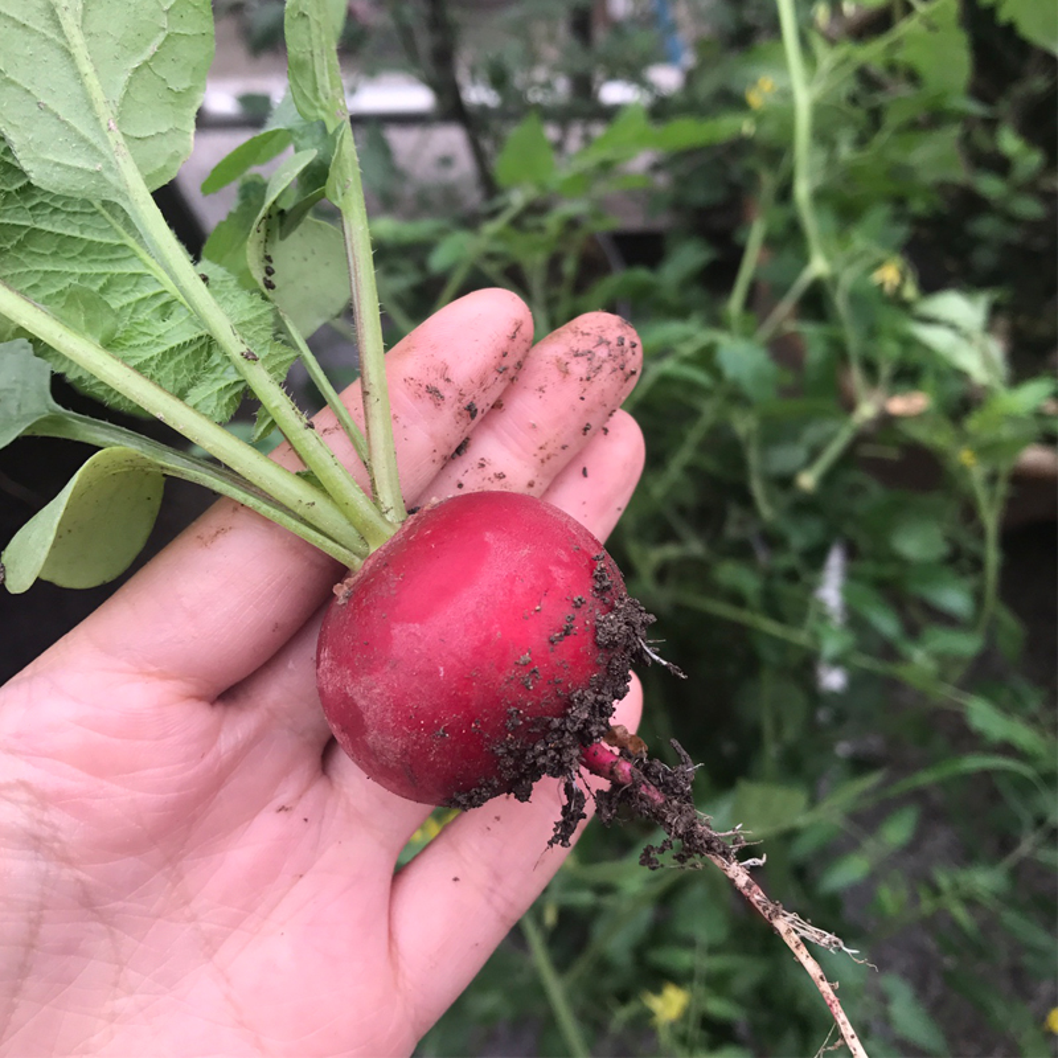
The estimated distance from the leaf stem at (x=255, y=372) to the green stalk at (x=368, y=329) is 0.7 inches.
